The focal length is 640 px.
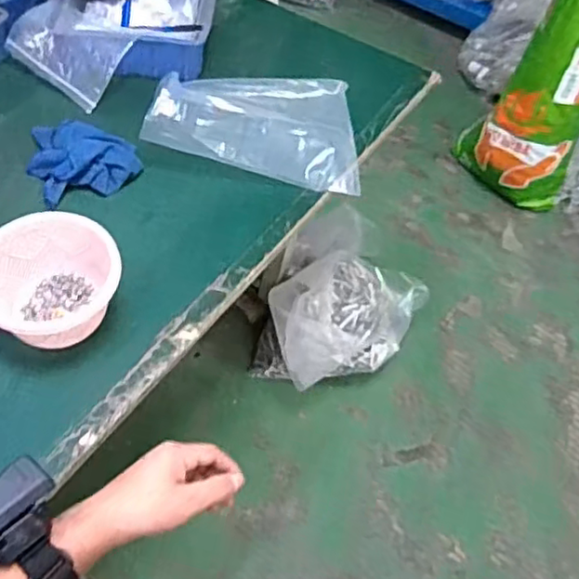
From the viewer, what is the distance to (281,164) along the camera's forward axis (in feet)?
2.680

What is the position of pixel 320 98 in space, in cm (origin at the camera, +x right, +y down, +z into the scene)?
(3.5, -26.8, 91.5)

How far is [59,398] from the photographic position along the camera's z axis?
2.013 feet

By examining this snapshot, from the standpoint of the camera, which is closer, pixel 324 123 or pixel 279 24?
pixel 324 123

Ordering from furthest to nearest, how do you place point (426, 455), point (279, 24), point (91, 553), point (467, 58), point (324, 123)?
point (467, 58) → point (426, 455) → point (279, 24) → point (324, 123) → point (91, 553)

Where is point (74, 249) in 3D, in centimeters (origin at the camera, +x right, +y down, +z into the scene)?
(-25.0, -4.5, 70.2)

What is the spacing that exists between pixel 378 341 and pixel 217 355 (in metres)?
0.342

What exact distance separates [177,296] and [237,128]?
23.1 centimetres

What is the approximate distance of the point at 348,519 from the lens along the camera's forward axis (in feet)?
4.175

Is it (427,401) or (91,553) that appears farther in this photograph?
(427,401)

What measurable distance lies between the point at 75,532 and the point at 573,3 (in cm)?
141.1

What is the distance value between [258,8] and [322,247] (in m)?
0.503

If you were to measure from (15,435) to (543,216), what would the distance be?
1544mm

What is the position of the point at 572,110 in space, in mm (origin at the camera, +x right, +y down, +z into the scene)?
(608, -396, 1533)

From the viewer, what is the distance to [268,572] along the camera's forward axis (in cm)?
118.4

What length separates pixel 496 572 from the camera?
49.83 inches

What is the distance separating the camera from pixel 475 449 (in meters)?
1.395

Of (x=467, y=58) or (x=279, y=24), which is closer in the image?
(x=279, y=24)

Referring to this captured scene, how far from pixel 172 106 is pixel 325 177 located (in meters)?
0.213

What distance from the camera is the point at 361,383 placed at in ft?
4.659

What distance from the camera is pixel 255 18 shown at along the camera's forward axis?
998 mm

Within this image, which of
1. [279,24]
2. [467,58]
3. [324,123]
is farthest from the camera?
[467,58]

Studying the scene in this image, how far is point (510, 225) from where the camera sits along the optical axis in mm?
1755
